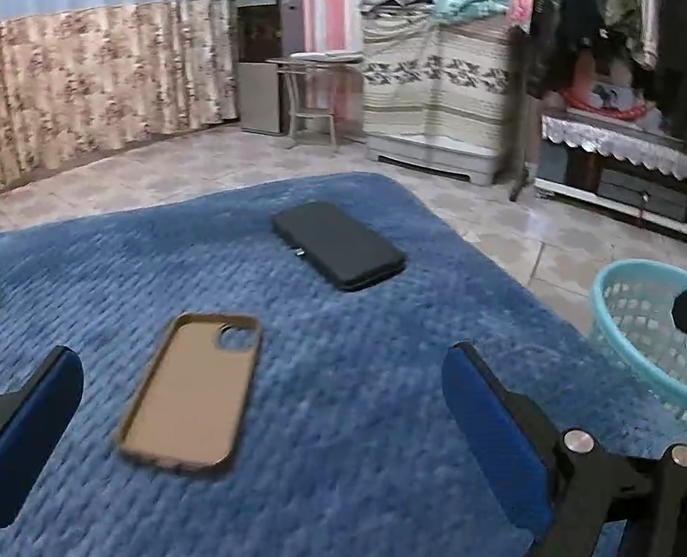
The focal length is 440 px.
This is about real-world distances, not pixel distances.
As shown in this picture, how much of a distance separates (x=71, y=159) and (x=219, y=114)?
1.15m

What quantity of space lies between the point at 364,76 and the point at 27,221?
1.85m

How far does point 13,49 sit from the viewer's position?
5.170 feet

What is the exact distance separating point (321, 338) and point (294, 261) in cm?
12.2

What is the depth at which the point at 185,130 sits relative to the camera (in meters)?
2.76

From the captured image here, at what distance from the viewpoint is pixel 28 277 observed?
1.230 ft

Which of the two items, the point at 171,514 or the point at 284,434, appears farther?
the point at 284,434

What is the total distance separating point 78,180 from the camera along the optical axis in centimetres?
202.6

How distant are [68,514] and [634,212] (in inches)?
88.99

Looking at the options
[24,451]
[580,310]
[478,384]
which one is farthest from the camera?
[580,310]

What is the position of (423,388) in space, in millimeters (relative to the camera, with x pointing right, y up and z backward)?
(59, -80, -309)

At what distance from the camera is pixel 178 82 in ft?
8.37

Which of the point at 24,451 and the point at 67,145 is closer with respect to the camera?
the point at 24,451

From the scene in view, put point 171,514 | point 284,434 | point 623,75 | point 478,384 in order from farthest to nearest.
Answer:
point 623,75 > point 284,434 > point 171,514 > point 478,384

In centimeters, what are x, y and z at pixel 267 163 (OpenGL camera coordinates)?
(-40.9, 62.9, -231.3)

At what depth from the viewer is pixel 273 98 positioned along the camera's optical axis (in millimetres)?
2715

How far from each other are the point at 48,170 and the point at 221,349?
2.43 metres

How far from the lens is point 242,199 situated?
0.54 meters

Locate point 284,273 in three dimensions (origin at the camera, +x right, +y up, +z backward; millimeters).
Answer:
(-57, 5, -428)

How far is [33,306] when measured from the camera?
34.4 cm

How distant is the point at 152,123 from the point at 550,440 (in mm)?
2957

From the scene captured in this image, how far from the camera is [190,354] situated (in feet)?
1.06

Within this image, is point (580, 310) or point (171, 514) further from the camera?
point (580, 310)
